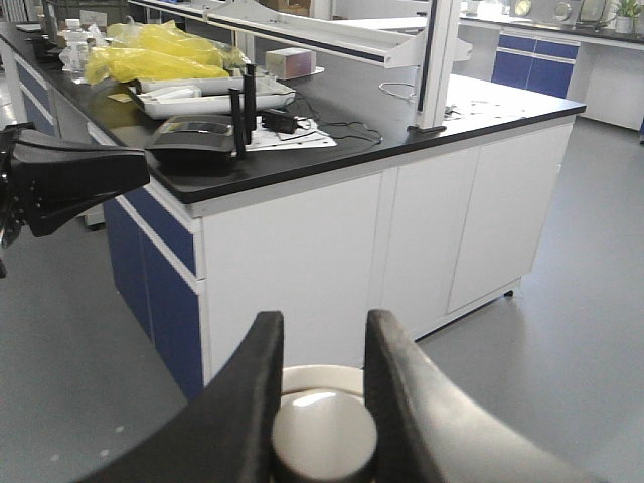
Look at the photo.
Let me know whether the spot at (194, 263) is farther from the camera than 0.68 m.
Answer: Yes
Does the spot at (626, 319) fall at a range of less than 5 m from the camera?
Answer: Yes
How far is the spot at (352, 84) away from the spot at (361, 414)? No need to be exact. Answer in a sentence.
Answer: It comes to 2.0 m.
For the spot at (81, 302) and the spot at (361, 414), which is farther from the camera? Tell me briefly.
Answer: Farther: the spot at (81, 302)
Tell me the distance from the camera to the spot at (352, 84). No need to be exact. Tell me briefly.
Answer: Looks like 2.0 m.
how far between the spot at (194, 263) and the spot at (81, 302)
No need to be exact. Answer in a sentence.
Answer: It's about 1.1 m.
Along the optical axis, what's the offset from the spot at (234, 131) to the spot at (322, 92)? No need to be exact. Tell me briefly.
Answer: About 0.7 m further away.
